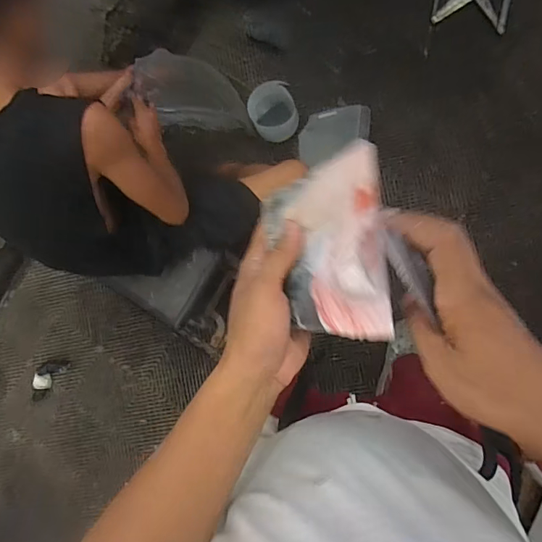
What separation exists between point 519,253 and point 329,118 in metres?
0.751

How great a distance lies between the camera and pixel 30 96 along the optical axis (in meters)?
0.826

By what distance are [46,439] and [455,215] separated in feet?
5.199

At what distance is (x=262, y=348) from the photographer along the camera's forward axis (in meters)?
0.336

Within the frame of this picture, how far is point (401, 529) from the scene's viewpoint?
29.0 centimetres

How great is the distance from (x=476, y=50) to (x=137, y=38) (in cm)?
117.4

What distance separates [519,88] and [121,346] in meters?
1.578

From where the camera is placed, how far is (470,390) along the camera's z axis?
0.283 meters

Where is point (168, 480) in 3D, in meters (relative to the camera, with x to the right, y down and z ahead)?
(-0.079, 0.161, 0.338)

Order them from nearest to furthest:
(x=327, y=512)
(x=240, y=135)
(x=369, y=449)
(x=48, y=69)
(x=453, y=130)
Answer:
(x=327, y=512), (x=369, y=449), (x=48, y=69), (x=453, y=130), (x=240, y=135)

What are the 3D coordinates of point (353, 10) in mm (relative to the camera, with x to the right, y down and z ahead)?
(273, -864, 1458)

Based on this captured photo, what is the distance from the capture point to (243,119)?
4.555ft

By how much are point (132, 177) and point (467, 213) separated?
1.005 m

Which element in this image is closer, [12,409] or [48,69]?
[48,69]

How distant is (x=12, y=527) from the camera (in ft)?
5.033

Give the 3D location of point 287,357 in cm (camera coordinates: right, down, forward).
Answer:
(1.3, 7.1, 35.8)

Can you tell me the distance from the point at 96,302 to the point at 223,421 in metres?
1.339

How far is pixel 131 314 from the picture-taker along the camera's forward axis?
1.553 metres

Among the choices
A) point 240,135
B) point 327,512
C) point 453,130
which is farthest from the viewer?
point 240,135

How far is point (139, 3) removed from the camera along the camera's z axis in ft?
5.003

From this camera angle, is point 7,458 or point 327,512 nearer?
point 327,512

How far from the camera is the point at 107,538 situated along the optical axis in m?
0.329

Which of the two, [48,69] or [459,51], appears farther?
[459,51]
